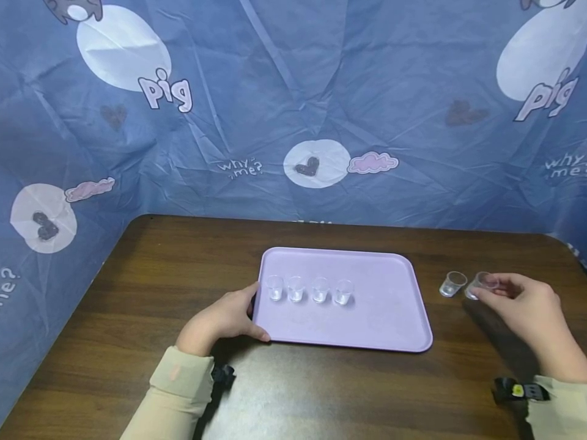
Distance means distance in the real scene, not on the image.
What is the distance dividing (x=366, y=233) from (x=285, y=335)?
346 mm

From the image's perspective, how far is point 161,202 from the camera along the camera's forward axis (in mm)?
703

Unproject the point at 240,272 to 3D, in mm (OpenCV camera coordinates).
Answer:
(-111, 121, 633)

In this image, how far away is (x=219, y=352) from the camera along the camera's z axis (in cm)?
50.5

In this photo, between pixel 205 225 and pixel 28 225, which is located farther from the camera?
pixel 205 225

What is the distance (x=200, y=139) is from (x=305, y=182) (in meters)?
0.223

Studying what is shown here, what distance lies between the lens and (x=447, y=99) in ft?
1.607

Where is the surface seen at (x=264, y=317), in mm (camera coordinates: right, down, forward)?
(-53, 194, 549)

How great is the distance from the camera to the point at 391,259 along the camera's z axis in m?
0.656

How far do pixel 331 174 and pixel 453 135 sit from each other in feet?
0.703

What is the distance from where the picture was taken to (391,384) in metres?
0.488

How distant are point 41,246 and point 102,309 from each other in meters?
0.182

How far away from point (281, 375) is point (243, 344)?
3.26 inches

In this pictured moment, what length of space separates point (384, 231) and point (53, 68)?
2.309 ft

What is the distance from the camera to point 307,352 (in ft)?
1.689

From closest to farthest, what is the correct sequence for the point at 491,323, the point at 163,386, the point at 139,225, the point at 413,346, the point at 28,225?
the point at 163,386, the point at 28,225, the point at 413,346, the point at 491,323, the point at 139,225

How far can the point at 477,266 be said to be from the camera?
0.657 metres

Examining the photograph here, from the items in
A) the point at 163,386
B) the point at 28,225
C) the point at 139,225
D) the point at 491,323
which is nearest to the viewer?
the point at 163,386

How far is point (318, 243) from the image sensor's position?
0.711 metres

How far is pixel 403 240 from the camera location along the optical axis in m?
0.734

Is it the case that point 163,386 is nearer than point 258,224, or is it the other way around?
point 163,386

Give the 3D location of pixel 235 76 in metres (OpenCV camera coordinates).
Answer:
(-0.085, -0.235, 0.448)

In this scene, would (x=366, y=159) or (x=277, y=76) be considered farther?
(x=366, y=159)
